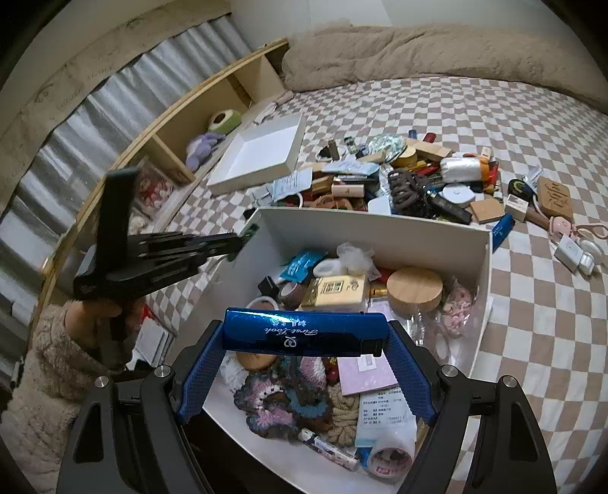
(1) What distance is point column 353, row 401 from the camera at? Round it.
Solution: 21 cm
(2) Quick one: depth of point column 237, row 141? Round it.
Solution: 78 cm
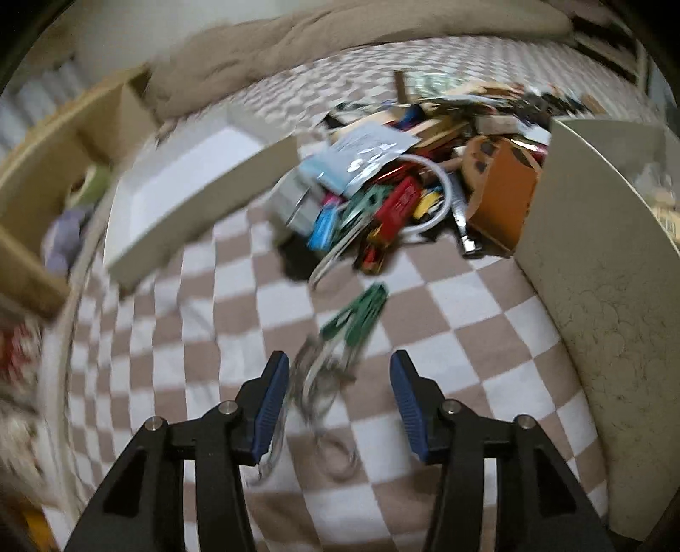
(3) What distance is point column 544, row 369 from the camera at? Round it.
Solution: 12 cm
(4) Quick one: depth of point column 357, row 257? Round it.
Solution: 20 cm
